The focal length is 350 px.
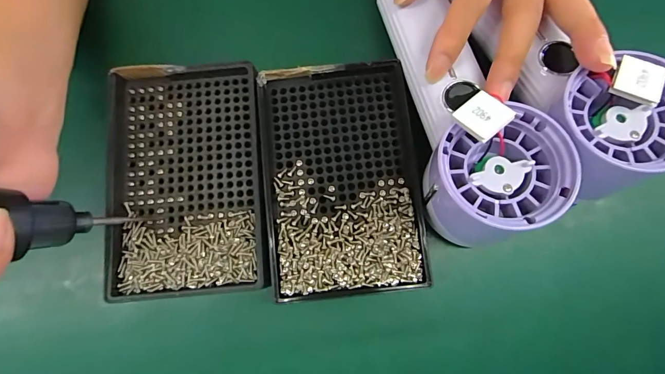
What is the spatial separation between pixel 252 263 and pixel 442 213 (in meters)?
0.112

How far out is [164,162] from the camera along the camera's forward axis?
0.221 meters

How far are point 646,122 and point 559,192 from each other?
6.2cm

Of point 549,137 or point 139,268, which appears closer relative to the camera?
point 549,137

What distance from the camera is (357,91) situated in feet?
0.725

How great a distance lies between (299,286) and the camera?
0.650 ft

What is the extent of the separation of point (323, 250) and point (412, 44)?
133 millimetres

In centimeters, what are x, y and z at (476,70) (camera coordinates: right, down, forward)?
(8.0, -6.5, 19.0)

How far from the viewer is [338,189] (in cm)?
21.0

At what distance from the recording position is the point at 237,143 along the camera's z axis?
220 millimetres

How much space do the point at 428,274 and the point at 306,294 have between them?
0.069 meters

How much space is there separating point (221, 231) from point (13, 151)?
3.90 inches

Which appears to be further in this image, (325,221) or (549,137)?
(325,221)

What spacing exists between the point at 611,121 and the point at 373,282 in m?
0.148

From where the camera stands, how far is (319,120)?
0.718ft

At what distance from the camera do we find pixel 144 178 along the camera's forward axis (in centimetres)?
22.0

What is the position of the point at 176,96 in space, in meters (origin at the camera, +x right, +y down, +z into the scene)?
(-0.101, -0.058, 0.227)

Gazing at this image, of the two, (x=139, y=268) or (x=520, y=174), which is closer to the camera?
(x=520, y=174)

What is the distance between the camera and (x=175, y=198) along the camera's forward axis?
21.7 centimetres

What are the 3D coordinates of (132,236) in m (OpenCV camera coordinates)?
(-0.119, 0.029, 0.211)

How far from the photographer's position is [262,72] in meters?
0.216
